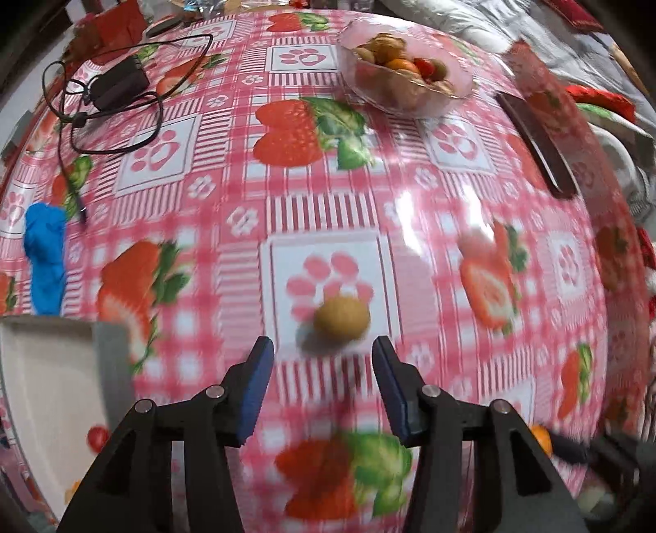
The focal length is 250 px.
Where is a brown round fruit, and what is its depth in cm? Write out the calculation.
Position in the image: (342, 319)
Opposite edges: (321, 305), (365, 331)
Size in the image = sqrt((365 - 321)^2 + (331 - 305)^2) = 51 px
Actual size: about 2.7 cm
Distance from the camera = focal length * actual size / size in the image = 250 * 2.7 / 51 = 13.2 cm
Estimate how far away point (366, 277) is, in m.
0.150
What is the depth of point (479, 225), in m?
0.165
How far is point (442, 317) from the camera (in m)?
0.149
